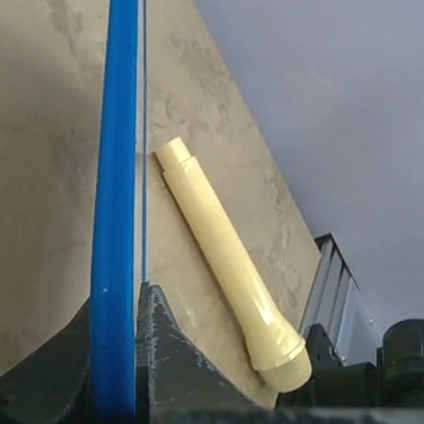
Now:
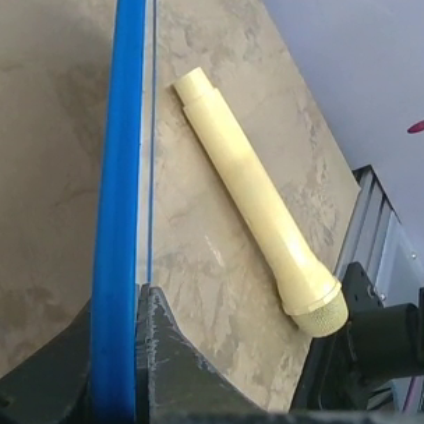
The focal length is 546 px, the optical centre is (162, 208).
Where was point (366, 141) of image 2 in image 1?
[327, 210]
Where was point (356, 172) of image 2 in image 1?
[317, 240]
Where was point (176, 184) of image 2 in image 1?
[155, 242]
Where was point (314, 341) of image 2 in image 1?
[280, 396]
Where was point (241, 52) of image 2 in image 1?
[215, 125]
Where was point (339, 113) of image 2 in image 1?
[302, 184]
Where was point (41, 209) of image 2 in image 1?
[36, 259]
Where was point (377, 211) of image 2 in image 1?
[337, 277]
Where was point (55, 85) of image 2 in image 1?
[51, 147]
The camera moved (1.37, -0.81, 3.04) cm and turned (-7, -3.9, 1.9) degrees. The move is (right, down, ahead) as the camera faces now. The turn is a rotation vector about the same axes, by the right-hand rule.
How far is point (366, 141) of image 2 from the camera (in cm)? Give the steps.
Same point in image 1: (327, 210)
Lens distortion: small
Without the rotation = (327, 210) rotated by (7, 3.9, -1.9) degrees = (369, 136)
Parallax in y = 136 - 141 = -5 px, too small to triangulate
Depth ~ 70.5 cm
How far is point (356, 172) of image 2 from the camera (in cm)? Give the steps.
Same point in image 1: (317, 240)
Lens distortion: small
Without the rotation = (317, 240) rotated by (7, 3.9, -1.9) degrees = (358, 167)
Parallax in y = 167 - 172 = -5 px, too small to triangulate
Depth ~ 73.3 cm
